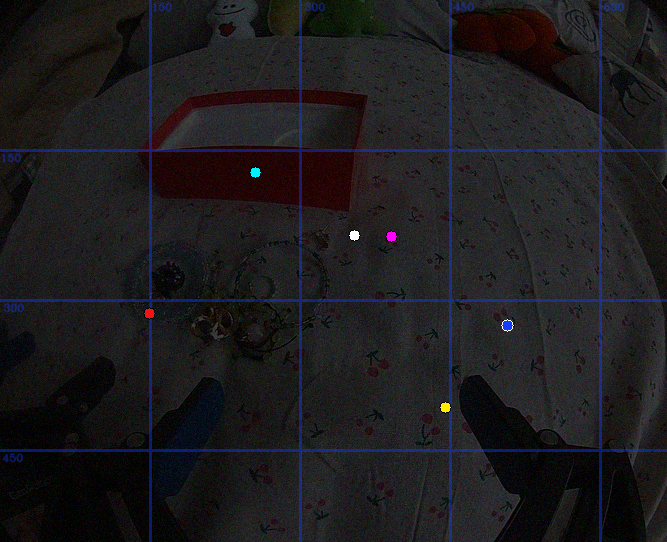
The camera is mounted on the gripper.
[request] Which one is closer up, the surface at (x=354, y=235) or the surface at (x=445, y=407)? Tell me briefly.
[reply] The surface at (x=445, y=407) is in front.
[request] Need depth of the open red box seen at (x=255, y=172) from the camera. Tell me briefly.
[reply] About 187 millimeters.
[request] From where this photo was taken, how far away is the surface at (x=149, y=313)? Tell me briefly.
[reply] Close to 162 millimeters.
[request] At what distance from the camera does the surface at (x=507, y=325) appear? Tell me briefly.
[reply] It's about 155 millimeters away.
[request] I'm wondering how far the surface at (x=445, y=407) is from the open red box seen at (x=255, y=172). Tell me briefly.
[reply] Around 192 millimeters, point to point.
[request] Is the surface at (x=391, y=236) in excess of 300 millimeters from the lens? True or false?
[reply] False.
